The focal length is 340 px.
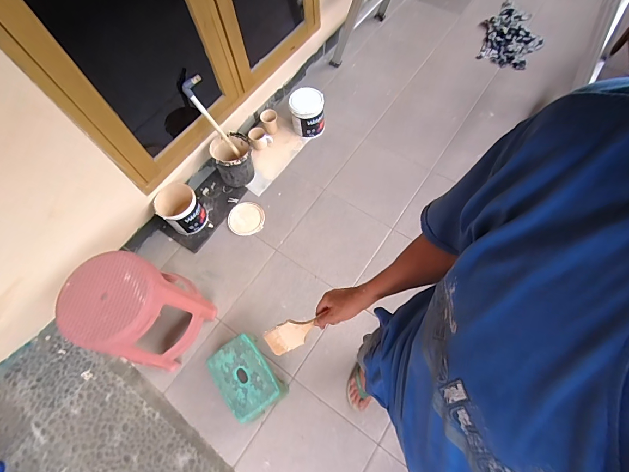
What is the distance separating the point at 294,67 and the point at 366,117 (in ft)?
1.652

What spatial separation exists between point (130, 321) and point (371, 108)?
64.70 inches

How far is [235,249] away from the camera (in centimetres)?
159.4

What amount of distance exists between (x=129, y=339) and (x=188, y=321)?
14.87 inches

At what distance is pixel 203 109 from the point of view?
1.452m

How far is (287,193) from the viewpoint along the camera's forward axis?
1.698 metres

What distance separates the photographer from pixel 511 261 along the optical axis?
21.5 cm

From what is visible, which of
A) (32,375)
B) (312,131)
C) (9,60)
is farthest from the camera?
(312,131)

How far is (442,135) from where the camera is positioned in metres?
1.869

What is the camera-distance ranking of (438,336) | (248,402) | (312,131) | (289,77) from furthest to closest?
(289,77) > (312,131) > (248,402) > (438,336)

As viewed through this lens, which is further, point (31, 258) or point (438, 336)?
point (31, 258)

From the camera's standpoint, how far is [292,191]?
1.701 metres

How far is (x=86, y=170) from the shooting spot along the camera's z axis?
125.3cm

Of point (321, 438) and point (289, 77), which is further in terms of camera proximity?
point (289, 77)

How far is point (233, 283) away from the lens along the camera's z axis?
60.34 inches

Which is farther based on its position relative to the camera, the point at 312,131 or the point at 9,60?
the point at 312,131

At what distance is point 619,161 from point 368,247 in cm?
140.5

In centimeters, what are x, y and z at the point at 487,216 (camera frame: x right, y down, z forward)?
(12.7, -1.5, 24.4)

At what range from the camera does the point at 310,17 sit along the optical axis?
180.8cm

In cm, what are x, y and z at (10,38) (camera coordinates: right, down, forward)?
(-77.8, -50.4, 87.2)

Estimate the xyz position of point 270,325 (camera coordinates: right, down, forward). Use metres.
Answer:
(-0.176, 0.356, 1.347)

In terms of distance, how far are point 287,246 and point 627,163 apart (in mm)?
1452

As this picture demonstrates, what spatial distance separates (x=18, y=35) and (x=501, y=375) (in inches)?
49.75
